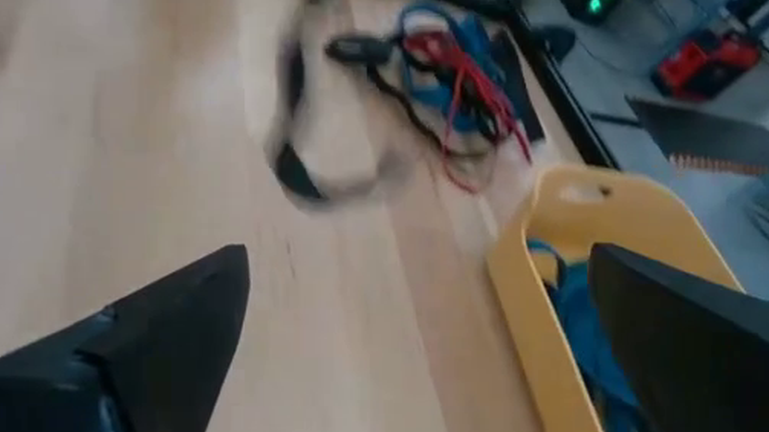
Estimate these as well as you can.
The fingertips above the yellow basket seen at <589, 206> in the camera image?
nope

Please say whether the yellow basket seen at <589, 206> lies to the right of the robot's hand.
yep

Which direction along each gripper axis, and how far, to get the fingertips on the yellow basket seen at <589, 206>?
right by 14.9 centimeters; down by 8.1 centimeters; forward by 23.3 centimeters

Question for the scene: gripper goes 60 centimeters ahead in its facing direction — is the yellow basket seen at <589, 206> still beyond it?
nope

